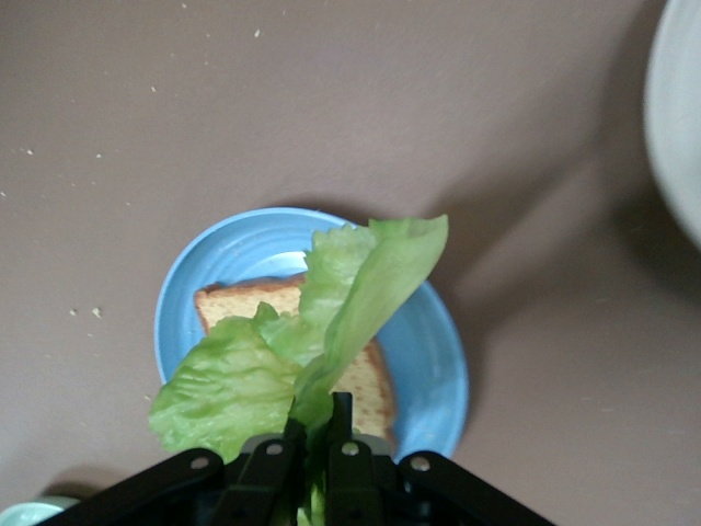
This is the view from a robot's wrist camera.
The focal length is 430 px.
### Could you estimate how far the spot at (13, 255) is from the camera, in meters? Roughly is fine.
0.34 meters or so.

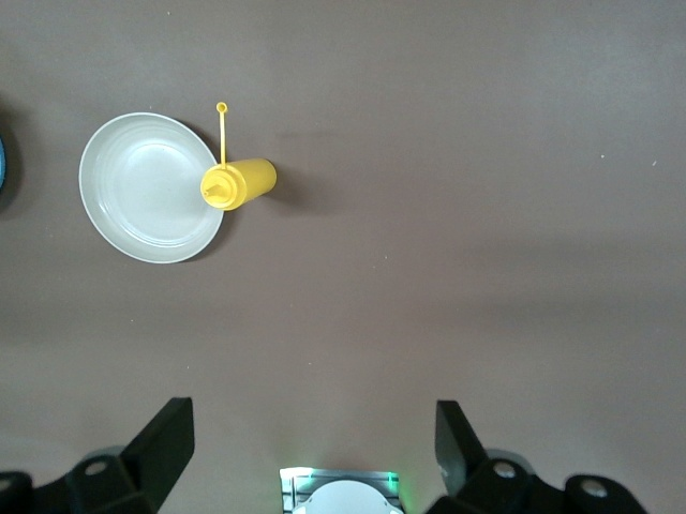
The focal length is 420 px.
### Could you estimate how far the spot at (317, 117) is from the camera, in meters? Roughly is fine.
0.53 meters or so.

